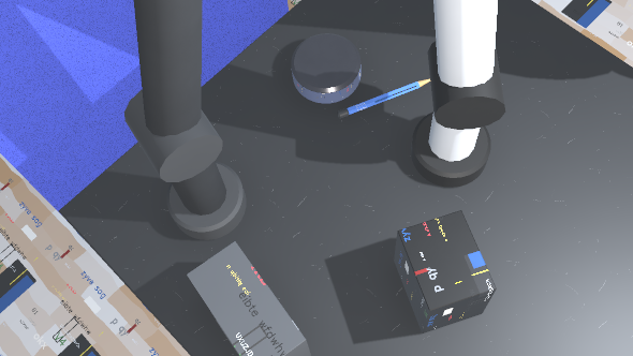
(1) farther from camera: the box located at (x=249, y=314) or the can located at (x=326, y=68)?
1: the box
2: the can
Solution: 2
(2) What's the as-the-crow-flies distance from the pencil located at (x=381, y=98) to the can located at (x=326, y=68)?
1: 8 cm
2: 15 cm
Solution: 1
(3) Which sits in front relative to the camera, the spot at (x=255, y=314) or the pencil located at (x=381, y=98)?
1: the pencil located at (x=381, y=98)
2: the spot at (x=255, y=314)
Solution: 2
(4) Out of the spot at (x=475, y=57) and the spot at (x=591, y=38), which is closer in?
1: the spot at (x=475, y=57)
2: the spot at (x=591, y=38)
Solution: 1
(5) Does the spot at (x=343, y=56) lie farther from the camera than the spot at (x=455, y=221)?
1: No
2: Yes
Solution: 2
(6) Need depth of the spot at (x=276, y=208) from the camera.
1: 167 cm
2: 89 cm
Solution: 2
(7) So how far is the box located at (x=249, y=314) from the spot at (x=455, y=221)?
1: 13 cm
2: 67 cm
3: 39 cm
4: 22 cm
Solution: 4
